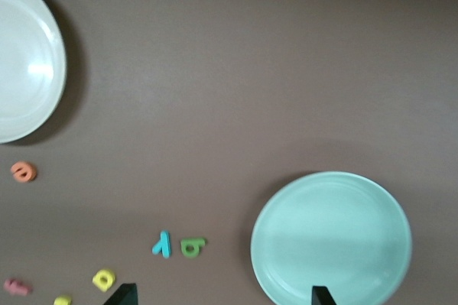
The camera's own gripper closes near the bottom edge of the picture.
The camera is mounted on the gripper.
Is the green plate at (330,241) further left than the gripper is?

No.

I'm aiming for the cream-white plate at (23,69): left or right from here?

Left.

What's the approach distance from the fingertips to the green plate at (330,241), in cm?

22.0 cm.

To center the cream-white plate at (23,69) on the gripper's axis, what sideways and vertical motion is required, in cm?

Left: 25.8 cm, then up: 17.6 cm.

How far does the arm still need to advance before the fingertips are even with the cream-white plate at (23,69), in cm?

21.5 cm.

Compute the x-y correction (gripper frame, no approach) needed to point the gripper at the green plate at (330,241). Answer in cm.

Right: 12.3 cm, then down: 4.0 cm.

